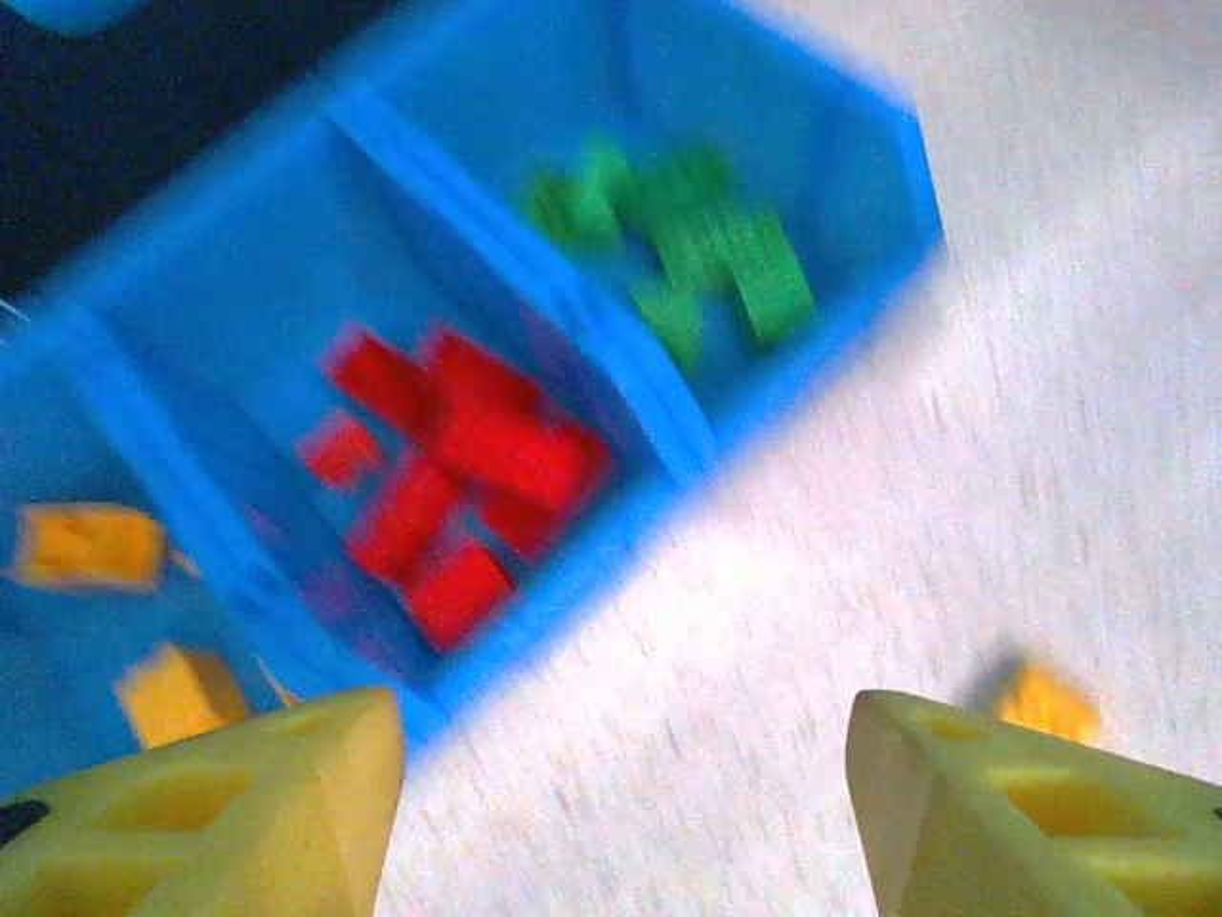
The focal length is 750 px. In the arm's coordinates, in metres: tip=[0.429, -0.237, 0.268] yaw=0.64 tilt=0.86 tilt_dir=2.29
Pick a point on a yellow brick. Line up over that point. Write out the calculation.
Yellow brick: pixel (180, 696)
Where the gripper would land: (678, 749)
Error right in the image ≈ -0.217 m
Error up in the image ≈ 0.020 m
Image right, in the arm's axes = (cos(yaw), sin(yaw)) = (cos(0.64), sin(0.64)) = (0.802, 0.597)
Image up, in the arm's axes = (-sin(yaw), cos(yaw)) = (-0.597, 0.802)
Move = error right * image right + error up * image up = -0.217 * (0.802, 0.597) + 0.020 * (-0.597, 0.802) = (-0.186, -0.114) m
New position = tip + move = (0.429, -0.237) + (-0.186, -0.114) = (0.243, -0.351) m
Length of the move = sqrt((-0.186)^2 + (-0.114)^2) = 0.218 m
Lined up to begin with (within 0.02 m)? 0.218 >= 0.02, so no
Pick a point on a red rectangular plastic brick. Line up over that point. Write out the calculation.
Red rectangular plastic brick: pixel (451, 600)
Where the gripper would land: (678, 749)
Error right in the image ≈ -0.097 m
Error up in the image ≈ 0.059 m
Image right, in the arm's axes = (cos(yaw), sin(yaw)) = (cos(0.64), sin(0.64)) = (0.802, 0.597)
Image up, in the arm's axes = (-sin(yaw), cos(yaw)) = (-0.597, 0.802)
Move = error right * image right + error up * image up = -0.097 * (0.802, 0.597) + 0.059 * (-0.597, 0.802) = (-0.113, -0.011) m
New position = tip + move = (0.429, -0.237) + (-0.113, -0.011) = (0.316, -0.248) m
Length of the move = sqrt((-0.113)^2 + (-0.011)^2) = 0.114 m
Lined up to begin with (within 0.02 m)? 0.114 >= 0.02, so no
